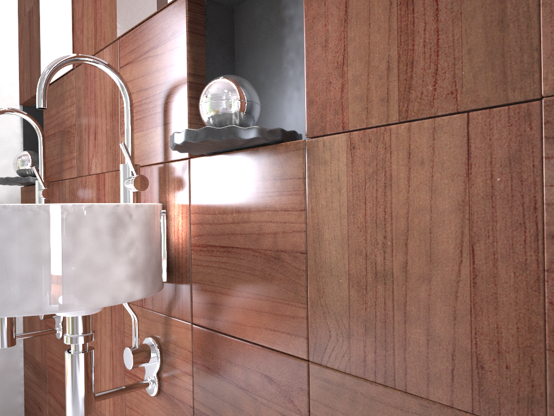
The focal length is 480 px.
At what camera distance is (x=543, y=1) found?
1.45 ft

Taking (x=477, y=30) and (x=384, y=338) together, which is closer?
(x=477, y=30)

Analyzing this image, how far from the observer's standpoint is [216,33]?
38.3 inches

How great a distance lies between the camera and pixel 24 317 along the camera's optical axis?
6.08ft

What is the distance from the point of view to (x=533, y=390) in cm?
46

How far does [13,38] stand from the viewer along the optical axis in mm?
1862

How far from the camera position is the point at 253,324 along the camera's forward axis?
779 mm

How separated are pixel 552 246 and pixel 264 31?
2.23 feet

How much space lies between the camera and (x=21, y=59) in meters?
1.83

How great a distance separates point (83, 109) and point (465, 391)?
1.21 meters

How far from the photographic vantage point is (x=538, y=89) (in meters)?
0.45

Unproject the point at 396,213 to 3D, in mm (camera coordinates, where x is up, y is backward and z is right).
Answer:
(-7, -570, 142)

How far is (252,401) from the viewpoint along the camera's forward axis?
0.78 metres

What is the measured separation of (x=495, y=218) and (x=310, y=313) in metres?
0.30

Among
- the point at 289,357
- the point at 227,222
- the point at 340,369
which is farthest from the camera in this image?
the point at 227,222

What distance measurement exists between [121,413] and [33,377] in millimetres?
789

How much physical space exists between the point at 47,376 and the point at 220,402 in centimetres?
107

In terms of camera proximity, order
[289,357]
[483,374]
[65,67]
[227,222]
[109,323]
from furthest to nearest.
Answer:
[65,67] → [109,323] → [227,222] → [289,357] → [483,374]

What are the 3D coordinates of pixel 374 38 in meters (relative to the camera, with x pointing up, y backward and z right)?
(0.21, -0.59, 0.12)

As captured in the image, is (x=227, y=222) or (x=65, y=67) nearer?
(x=227, y=222)

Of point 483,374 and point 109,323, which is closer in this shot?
point 483,374

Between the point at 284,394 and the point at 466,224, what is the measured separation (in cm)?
39

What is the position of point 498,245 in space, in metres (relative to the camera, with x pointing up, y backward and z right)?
(-0.04, -0.48, 0.22)
